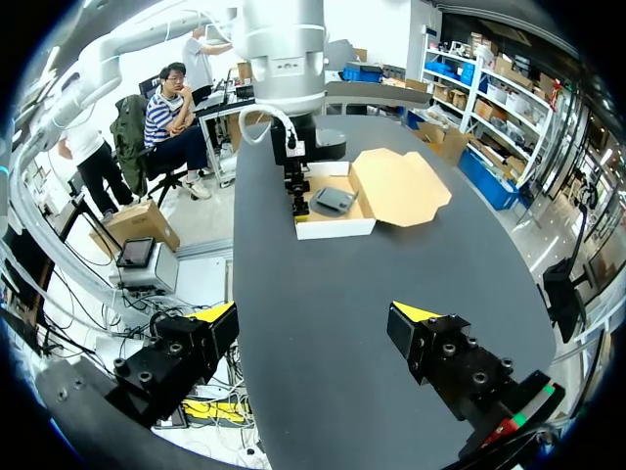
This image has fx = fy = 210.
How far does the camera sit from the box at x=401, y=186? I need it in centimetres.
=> 39.2cm
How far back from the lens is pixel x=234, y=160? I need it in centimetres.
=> 164.0cm
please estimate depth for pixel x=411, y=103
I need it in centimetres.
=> 188.2cm
